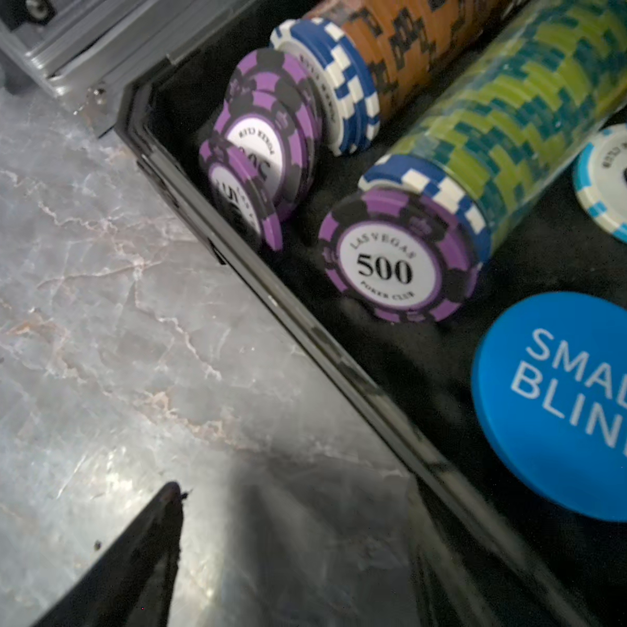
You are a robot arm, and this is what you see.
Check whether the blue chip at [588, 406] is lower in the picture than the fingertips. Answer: No.
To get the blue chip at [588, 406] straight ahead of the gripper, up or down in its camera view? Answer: Nudge it up.
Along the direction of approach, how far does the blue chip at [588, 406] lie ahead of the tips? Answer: 0.7 centimeters along the approach axis.
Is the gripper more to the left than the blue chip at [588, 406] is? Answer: yes
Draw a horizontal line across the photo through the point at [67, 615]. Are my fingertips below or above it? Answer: In the photo, the fingertips are above the point at [67, 615].
